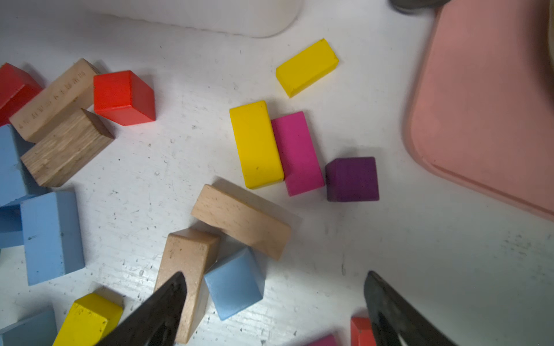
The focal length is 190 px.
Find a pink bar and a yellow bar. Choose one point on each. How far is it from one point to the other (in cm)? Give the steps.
Pink bar: pixel (295, 146), depth ~ 15.4 cm
Yellow bar: pixel (256, 146), depth ~ 14.2 cm
Difference in the image plane ~ 2.9 cm
Depth difference = 15.4 - 14.2 = 1.2 cm
Straight-line distance = sqrt(difference in the image plane**2 + depth difference**2) = sqrt(2.9**2 + 1.2**2) = 3.1 cm
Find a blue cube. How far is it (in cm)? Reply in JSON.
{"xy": [52, 243], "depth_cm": 14.6}
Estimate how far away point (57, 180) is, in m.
0.16
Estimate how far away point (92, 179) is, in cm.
16.7
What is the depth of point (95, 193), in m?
0.17
